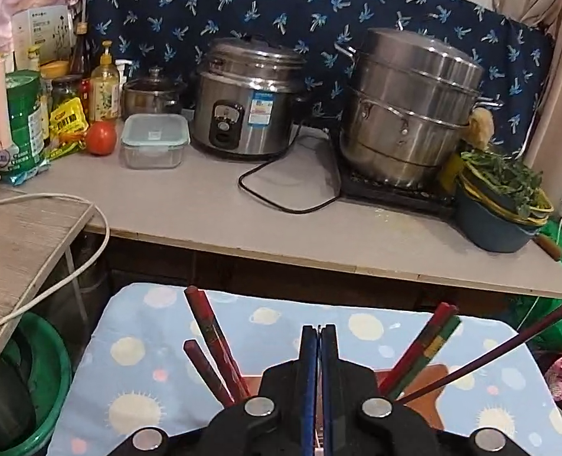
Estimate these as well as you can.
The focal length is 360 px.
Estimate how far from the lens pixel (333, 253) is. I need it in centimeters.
59.2 cm
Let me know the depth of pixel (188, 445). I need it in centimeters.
6.9 cm
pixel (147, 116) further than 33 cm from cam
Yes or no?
yes
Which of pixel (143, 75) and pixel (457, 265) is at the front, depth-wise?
pixel (457, 265)
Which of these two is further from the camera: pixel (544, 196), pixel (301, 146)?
pixel (301, 146)
